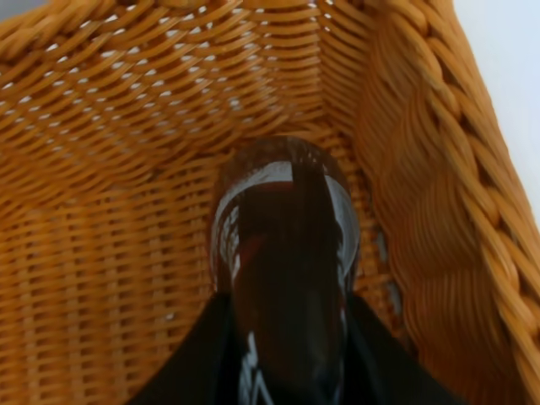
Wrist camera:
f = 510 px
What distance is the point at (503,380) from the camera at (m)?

0.116

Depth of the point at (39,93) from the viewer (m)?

0.191

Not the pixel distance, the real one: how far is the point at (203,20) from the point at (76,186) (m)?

0.114

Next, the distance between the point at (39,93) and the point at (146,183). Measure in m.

0.064

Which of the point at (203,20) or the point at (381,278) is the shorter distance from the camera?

point at (203,20)

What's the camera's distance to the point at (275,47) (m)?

0.186

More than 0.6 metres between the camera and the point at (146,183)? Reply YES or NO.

NO

